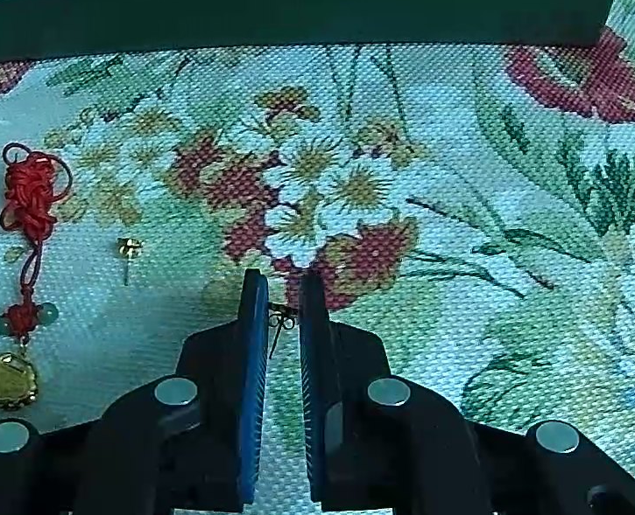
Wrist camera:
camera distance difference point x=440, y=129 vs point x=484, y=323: 0.029 metres.
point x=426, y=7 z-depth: 0.168 metres.
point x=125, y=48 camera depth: 0.189 metres.
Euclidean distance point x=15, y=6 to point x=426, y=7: 0.155 metres.
